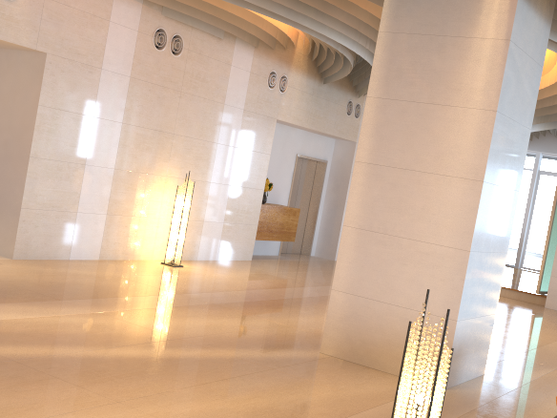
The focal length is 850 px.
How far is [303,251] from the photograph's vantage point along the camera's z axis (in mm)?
18531

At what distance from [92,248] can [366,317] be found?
196 inches

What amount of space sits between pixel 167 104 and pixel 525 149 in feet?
19.0

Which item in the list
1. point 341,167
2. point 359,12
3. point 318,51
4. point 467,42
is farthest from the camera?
point 341,167

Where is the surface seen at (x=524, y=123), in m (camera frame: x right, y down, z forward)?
(2.37, -0.83, 8.33)

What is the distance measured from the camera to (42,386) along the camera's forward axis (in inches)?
214

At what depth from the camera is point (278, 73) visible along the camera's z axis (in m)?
15.1

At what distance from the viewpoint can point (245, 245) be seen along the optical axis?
49.6ft

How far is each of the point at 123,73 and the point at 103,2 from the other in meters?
1.04

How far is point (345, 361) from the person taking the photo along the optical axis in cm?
805

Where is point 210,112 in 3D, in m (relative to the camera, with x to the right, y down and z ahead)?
(-1.10, -1.55, 13.48)

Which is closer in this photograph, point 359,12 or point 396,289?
point 396,289

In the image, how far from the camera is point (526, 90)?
821 centimetres

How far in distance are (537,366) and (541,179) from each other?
15417 millimetres

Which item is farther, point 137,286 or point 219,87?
point 219,87

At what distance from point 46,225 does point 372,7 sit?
16.5 feet

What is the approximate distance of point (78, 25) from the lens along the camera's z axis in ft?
35.0

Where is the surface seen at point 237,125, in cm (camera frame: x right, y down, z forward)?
(-69, -141, 1424)

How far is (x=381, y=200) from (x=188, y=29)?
5.80 metres

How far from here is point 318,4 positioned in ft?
33.5

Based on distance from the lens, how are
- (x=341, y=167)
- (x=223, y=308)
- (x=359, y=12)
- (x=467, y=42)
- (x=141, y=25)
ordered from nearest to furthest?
(x=467, y=42) < (x=223, y=308) < (x=359, y=12) < (x=141, y=25) < (x=341, y=167)

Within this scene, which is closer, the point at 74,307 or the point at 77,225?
the point at 74,307

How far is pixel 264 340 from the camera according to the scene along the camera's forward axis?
832 cm
